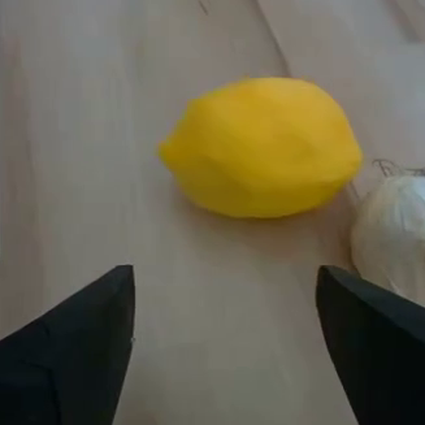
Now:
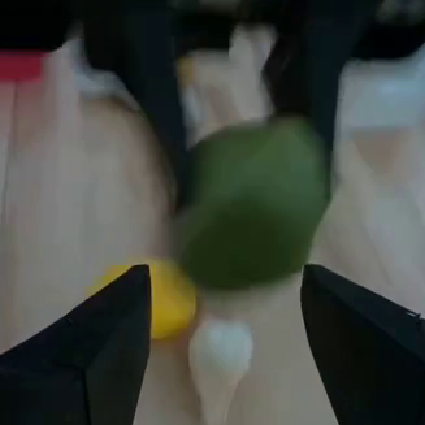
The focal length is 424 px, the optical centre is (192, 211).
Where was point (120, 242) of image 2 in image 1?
[187, 83]
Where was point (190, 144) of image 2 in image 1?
moved
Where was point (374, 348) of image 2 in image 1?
on the gripper
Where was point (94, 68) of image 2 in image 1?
moved
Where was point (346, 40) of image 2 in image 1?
moved
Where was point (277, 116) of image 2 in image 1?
moved
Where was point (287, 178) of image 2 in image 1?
moved
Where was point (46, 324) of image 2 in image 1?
[86, 215]
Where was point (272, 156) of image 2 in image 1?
moved
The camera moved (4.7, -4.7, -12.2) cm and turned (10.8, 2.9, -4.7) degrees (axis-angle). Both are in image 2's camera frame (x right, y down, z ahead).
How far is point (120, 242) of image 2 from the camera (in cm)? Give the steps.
Same point in image 1: (187, 83)
Lens distortion: small
With the camera's turn undone = (187, 83) rotated by (-10.8, -2.9, 4.7) degrees = (173, 165)
Disparity in y = 165 - 242 = -77 px
Pixels from centre = 165 - 211 = -46 px
Depth = (focal length × move down - pixels from centre × move ahead) / disparity = (424 × (-4.7) - (-46) × (-12.2)) / (-77) = (-1992.8 - 561.2) / (-77) = -2554 / (-77) = 33.2 cm
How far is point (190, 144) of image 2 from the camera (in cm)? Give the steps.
Same point in image 1: it moved, so can't triangulate
Depth by eye ≈ 11.1 cm
